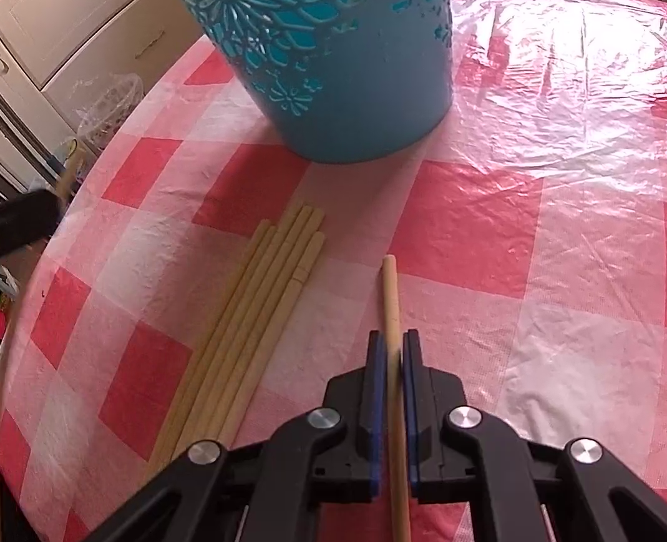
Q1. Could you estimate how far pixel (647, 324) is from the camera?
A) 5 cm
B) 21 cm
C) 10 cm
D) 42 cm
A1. C

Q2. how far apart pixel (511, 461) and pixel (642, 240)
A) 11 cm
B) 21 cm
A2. A

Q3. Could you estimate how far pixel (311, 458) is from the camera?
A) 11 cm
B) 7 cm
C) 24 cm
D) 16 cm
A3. B

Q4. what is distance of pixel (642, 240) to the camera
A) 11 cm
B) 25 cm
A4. A

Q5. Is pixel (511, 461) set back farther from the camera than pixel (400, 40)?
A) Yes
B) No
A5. B

